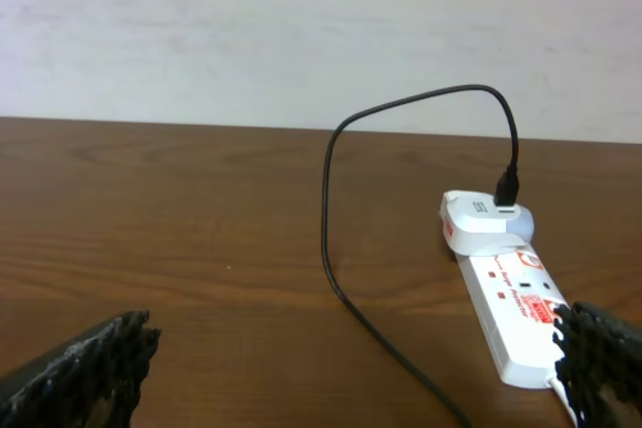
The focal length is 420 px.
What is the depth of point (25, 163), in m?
0.500
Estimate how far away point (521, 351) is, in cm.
26.8
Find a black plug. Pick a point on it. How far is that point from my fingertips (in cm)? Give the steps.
Where the fingertips would meet: at (343, 348), depth ≈ 9.5 cm
Black plug: at (506, 194), depth ≈ 34.8 cm
Forward = object depth − fingertip depth = 34.8 − 9.5 = 25.3 cm
Right of the fingertips ≈ 13.6 cm
Down from the fingertips ≈ -3.5 cm
Distance = √(forward² + right² + down²) = √(25.3² + 13.6² + (-3.5)²) = 28.9 cm
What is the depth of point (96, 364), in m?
0.074
